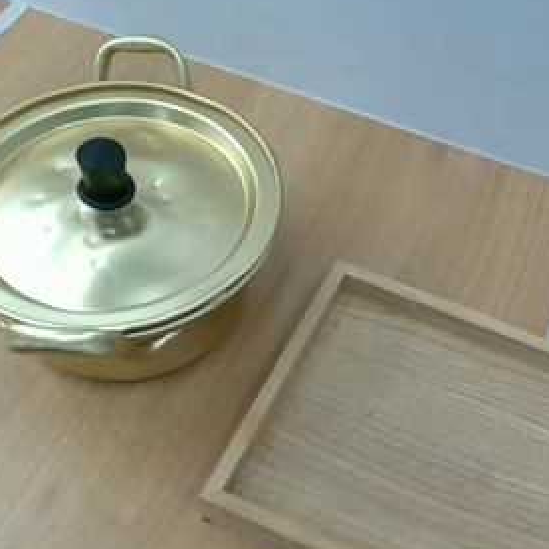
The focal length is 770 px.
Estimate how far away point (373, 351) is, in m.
0.42
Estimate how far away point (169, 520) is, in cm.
37.2
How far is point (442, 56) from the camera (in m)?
0.47
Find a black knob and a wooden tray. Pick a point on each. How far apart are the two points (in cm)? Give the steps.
Black knob: at (104, 189), depth ≈ 36.6 cm
Wooden tray: at (409, 452), depth ≈ 38.8 cm
Offset across the image ≈ 19.5 cm
Depth offset = 38.8 - 36.6 = 2.2 cm
Straight-line distance = √(offset across the image² + depth offset²) = √(19.5² + 2.2²) = 19.6 cm
